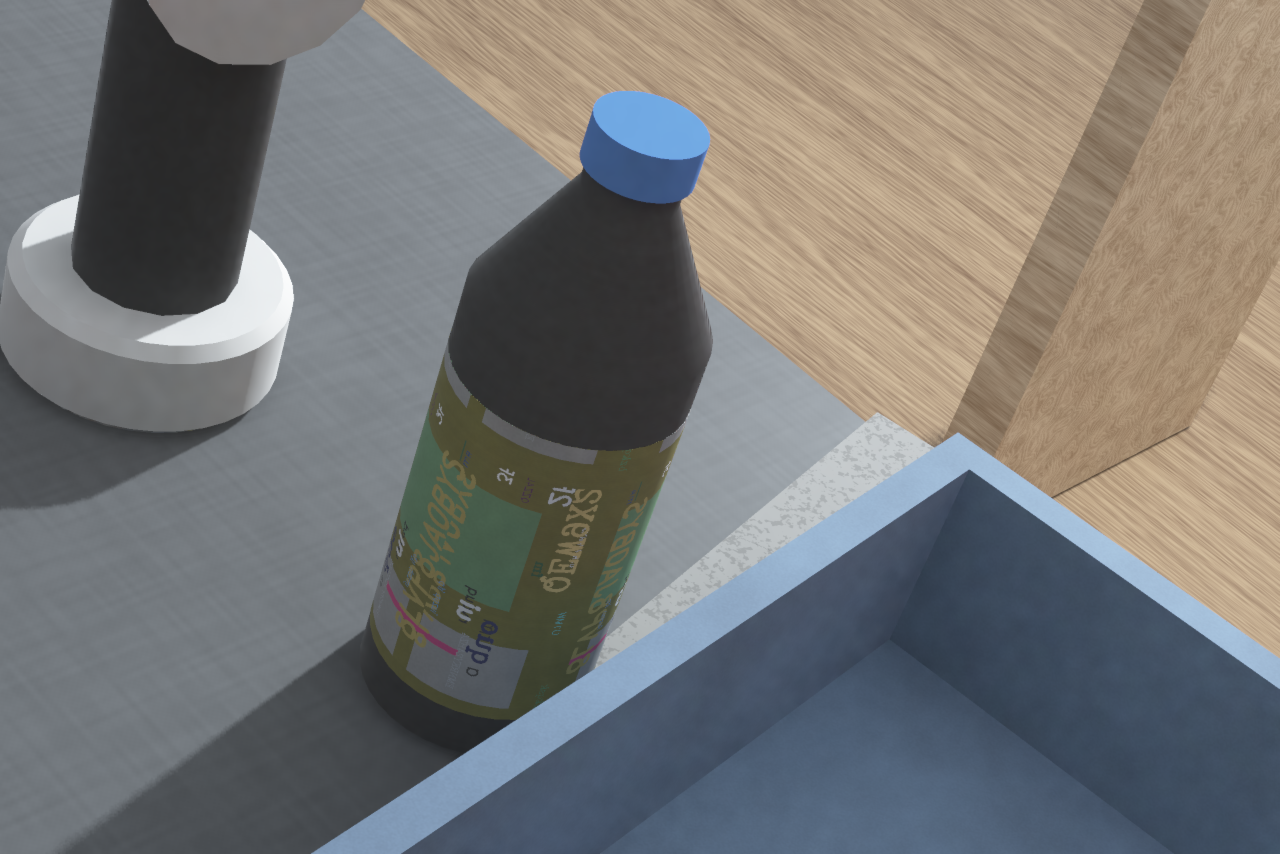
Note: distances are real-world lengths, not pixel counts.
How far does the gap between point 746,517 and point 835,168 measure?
1756 millimetres

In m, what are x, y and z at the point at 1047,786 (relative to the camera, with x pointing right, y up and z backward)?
(0.124, -0.109, -0.732)

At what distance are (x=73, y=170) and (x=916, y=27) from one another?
2092 millimetres

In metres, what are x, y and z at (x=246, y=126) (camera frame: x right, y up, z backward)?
(-0.116, 0.089, -0.711)

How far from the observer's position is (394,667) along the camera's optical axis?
26.53 inches

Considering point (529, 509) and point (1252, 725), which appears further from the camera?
point (1252, 725)

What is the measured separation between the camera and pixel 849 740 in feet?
2.372

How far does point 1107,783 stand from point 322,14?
1.071ft

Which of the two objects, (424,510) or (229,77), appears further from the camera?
(229,77)

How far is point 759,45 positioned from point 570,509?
2.121 m

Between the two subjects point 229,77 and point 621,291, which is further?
point 229,77

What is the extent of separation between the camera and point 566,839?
630 mm

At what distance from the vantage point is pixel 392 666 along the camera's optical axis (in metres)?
0.674

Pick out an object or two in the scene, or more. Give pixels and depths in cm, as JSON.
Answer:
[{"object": "bottle", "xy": [546, 437], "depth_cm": 61.0}]

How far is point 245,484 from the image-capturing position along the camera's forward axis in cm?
74.6

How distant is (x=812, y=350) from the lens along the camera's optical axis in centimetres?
224.7

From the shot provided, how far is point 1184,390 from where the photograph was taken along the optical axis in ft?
7.356

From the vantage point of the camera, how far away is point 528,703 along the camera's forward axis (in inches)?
26.40
